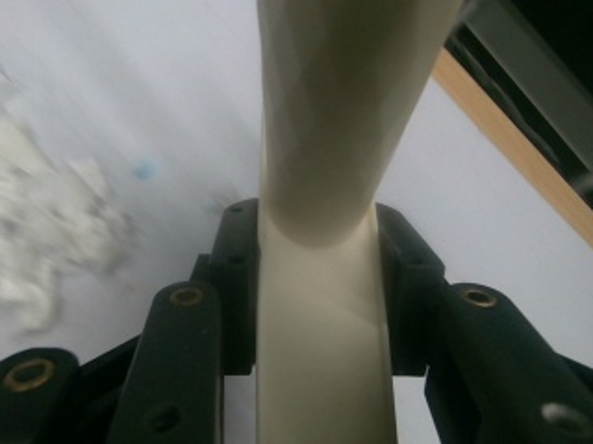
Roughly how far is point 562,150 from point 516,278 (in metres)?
1.416

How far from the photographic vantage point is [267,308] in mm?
84

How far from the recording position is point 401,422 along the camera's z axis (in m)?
0.209

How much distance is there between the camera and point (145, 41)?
22.7cm

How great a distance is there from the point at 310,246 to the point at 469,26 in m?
1.645

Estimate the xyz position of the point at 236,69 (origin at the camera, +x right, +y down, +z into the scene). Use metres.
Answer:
(-0.038, -0.097, 0.252)

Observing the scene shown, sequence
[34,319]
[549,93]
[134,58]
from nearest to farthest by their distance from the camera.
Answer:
[34,319]
[134,58]
[549,93]

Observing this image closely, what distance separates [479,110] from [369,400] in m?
0.402

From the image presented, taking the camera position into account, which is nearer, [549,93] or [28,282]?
[28,282]

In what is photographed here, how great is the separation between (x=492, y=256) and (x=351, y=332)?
25.4 cm

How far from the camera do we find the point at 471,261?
28.6cm

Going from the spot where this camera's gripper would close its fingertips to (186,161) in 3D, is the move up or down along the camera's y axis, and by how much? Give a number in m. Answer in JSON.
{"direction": "up", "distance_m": 0.038}

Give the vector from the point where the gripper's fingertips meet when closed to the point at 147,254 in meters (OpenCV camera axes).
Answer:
(-0.071, 0.008, 0.068)

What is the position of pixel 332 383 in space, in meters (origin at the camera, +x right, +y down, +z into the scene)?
(0.007, 0.031, 0.077)

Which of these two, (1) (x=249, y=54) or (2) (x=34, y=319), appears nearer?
(2) (x=34, y=319)

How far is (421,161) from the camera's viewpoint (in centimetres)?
30.3

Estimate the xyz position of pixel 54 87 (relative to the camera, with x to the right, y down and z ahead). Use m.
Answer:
(-0.118, -0.066, 0.189)

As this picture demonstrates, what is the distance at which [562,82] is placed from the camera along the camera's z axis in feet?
4.468

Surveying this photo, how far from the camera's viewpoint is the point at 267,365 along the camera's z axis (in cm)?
7.8

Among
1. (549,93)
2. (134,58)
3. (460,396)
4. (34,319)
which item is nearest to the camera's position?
(460,396)

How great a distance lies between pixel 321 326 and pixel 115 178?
145 mm

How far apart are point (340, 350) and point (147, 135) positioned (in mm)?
166

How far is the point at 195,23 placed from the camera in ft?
0.823

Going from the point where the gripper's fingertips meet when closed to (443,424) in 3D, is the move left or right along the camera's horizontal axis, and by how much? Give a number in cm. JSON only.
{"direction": "right", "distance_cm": 2.3}

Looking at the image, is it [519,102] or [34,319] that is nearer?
[34,319]

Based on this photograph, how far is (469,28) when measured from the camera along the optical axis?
145.4cm

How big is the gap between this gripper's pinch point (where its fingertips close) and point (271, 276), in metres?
0.027
